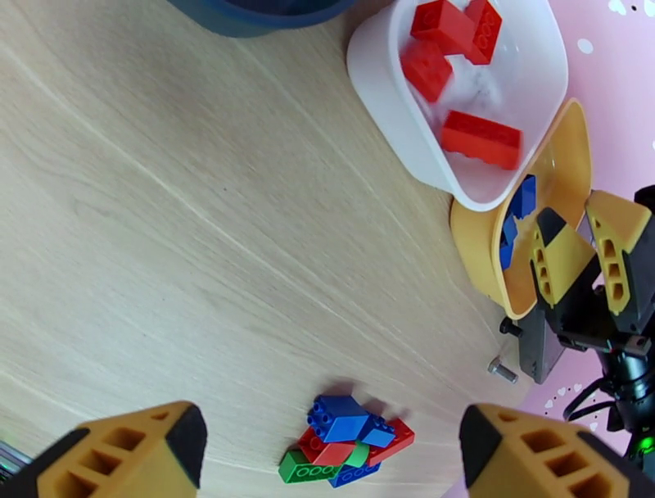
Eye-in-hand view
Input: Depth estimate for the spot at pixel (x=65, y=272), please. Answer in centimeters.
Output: The spot at pixel (x=65, y=272) sits about 15.7 centimetres away.
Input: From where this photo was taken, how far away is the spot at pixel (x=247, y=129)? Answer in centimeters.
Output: Maybe 19.1 centimetres.
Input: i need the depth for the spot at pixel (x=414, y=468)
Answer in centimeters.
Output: Its depth is about 46.2 centimetres.
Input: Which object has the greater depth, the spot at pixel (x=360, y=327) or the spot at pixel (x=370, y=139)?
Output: The more distant is the spot at pixel (x=360, y=327).
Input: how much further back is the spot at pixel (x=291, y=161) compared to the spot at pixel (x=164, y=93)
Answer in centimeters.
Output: By about 5.4 centimetres.
